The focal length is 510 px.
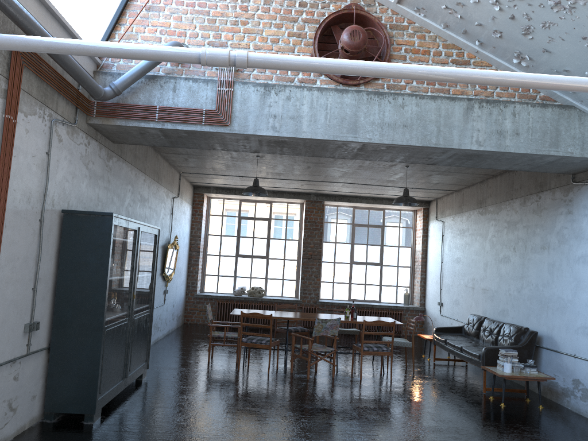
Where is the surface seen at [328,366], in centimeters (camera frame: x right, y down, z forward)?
(63, 269, 939)

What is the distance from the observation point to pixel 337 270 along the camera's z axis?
1538 cm

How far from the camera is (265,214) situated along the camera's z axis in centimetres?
1543

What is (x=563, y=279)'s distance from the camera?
772 centimetres

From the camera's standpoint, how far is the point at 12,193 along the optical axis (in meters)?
4.64

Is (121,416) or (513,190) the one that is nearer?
(121,416)

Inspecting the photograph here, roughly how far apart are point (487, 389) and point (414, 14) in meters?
5.70

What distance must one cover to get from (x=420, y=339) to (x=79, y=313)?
34.4 feet

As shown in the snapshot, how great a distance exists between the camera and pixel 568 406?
740cm

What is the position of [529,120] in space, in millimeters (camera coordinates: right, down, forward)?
(3003, -1280, 6504)

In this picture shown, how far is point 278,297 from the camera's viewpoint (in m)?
15.2

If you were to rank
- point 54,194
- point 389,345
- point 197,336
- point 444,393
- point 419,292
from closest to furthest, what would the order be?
point 54,194 → point 444,393 → point 389,345 → point 197,336 → point 419,292

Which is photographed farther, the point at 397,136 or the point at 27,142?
the point at 397,136

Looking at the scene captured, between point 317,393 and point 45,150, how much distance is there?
4.84 metres

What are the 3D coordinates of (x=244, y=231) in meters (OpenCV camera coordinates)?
(-1.50, 0.32, 15.36)

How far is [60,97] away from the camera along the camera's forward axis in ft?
18.1

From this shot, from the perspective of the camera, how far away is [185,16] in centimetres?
655

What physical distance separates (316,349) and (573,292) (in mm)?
4009

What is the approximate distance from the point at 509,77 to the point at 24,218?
4388mm

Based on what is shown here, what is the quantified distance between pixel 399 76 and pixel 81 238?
4031 millimetres

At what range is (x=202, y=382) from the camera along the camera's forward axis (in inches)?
299

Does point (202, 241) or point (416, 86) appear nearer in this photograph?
point (416, 86)

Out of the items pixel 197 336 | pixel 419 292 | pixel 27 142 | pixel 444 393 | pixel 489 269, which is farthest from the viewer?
pixel 419 292
